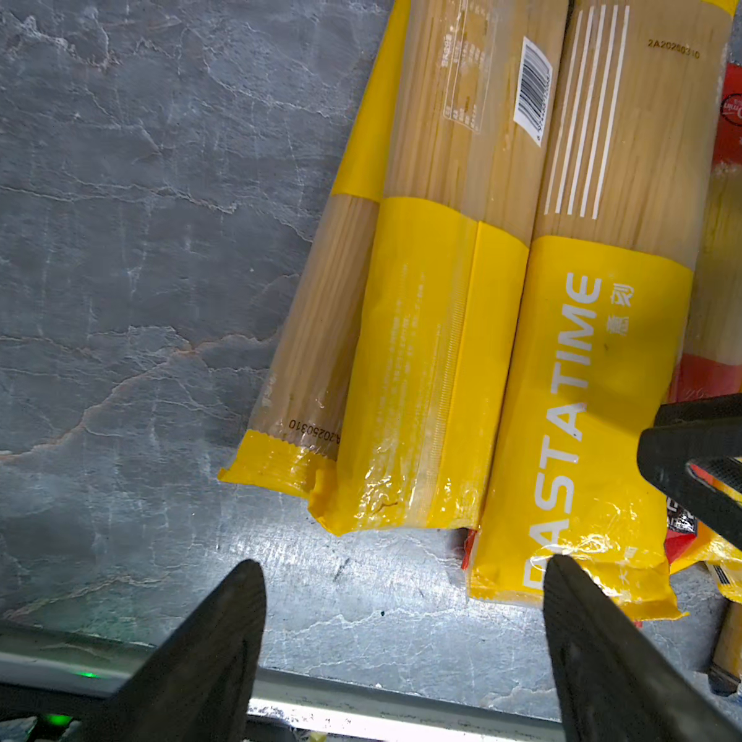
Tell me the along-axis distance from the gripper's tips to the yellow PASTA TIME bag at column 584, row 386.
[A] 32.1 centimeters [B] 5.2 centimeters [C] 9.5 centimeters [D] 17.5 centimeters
C

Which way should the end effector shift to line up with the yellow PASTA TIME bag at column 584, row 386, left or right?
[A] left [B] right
B

